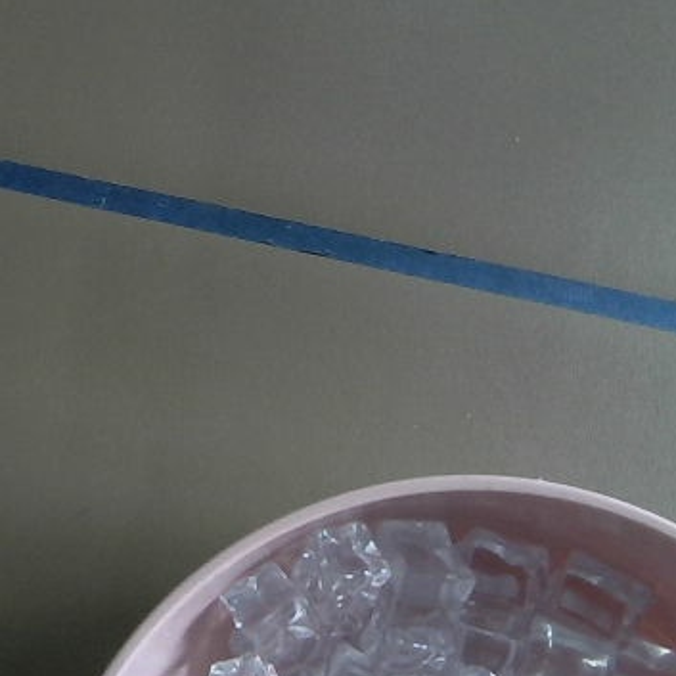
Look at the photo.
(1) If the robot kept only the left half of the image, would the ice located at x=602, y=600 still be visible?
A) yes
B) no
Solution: B
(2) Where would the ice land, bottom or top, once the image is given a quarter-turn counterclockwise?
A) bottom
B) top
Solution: B
